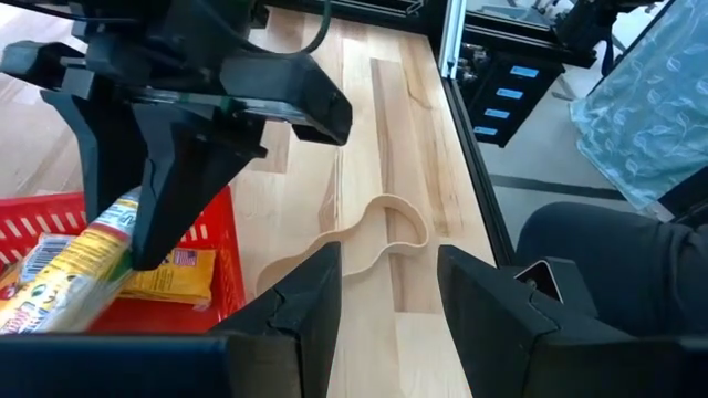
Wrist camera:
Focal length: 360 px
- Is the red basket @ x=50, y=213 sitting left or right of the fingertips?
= left
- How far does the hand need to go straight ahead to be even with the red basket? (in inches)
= 3.5
